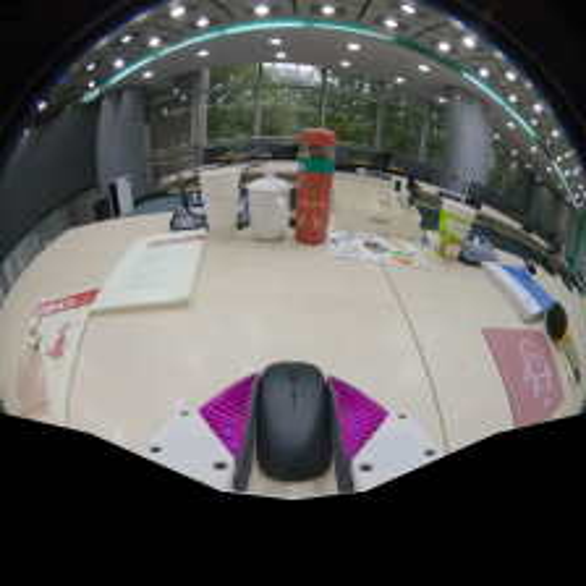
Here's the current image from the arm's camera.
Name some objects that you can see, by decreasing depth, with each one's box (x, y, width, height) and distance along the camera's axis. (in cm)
- beige storage box: [332, 181, 89, 57], 51.1 cm
- colorful sticker sheet: [330, 230, 99, 39], 44.6 cm
- white lidded mug: [249, 167, 44, 74], 37.8 cm
- white plastic cup: [199, 167, 42, 74], 37.6 cm
- white plastic cup: [434, 199, 42, 63], 36.0 cm
- red thermos bottle: [296, 128, 41, 118], 33.1 cm
- white paper booklet: [92, 230, 115, 84], 32.9 cm

